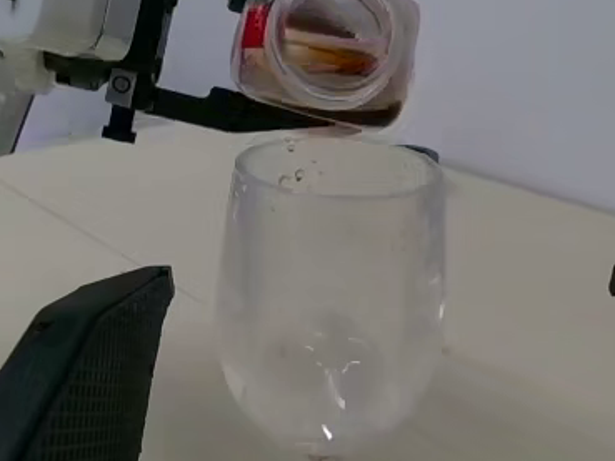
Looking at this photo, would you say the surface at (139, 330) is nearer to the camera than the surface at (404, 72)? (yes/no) yes
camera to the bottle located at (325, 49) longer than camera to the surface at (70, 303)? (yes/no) yes
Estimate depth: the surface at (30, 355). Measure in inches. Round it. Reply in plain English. The distance between the lens and the surface at (30, 355) is 3 inches.
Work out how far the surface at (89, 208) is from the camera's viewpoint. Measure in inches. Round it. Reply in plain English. From the look of it, the surface at (89, 208) is 24 inches from the camera.
